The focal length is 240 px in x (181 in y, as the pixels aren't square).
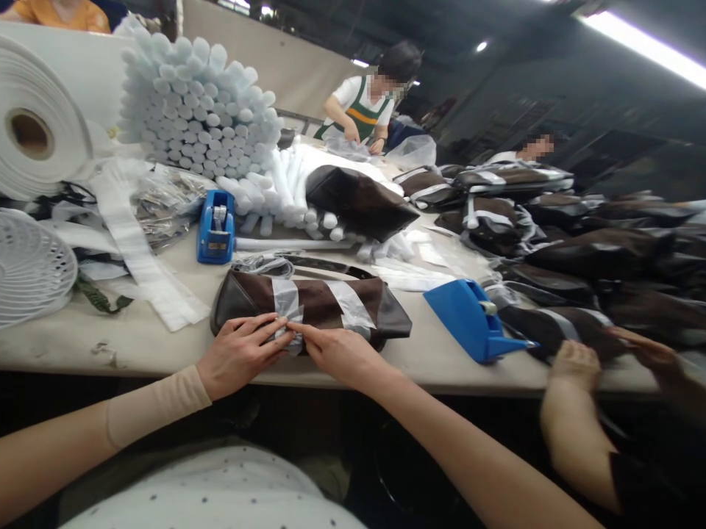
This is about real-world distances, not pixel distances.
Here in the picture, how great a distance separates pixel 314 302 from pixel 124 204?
1.345ft

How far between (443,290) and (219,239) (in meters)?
0.547

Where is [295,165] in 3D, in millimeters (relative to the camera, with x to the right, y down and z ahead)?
(-161, -373, 653)

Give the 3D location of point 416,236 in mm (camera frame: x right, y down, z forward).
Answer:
(206, -132, 932)

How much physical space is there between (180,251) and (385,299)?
432mm

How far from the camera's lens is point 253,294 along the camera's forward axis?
0.348m

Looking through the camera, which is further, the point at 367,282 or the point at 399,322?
the point at 367,282

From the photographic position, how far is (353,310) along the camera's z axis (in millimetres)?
414

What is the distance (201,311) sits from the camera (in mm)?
338

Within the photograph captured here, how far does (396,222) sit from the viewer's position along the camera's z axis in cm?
64.0

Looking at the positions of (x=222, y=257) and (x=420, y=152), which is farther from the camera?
(x=420, y=152)

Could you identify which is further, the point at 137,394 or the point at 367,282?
the point at 367,282

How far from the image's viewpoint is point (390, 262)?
71.0 cm

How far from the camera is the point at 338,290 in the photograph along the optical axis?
0.434 meters

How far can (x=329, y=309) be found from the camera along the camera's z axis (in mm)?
401

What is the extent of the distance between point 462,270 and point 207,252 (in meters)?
0.771

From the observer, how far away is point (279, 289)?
386mm

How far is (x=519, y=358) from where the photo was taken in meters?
0.643

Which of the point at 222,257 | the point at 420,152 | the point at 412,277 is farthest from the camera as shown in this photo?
the point at 420,152

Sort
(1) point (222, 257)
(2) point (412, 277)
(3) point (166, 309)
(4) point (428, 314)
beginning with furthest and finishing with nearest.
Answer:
(2) point (412, 277)
(4) point (428, 314)
(1) point (222, 257)
(3) point (166, 309)

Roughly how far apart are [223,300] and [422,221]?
0.924 meters

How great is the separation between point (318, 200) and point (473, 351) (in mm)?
549

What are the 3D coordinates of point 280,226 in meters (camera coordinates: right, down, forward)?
(-0.193, -0.136, 0.613)
